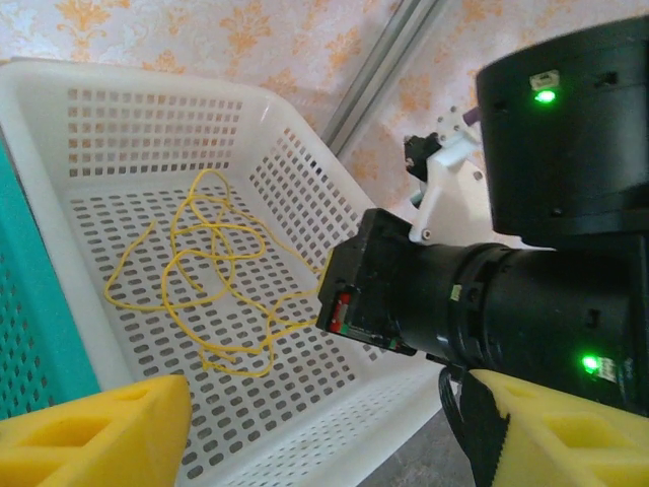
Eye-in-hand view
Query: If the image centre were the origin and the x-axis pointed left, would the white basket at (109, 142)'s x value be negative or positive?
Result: positive
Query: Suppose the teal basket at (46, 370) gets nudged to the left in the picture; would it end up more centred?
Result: no
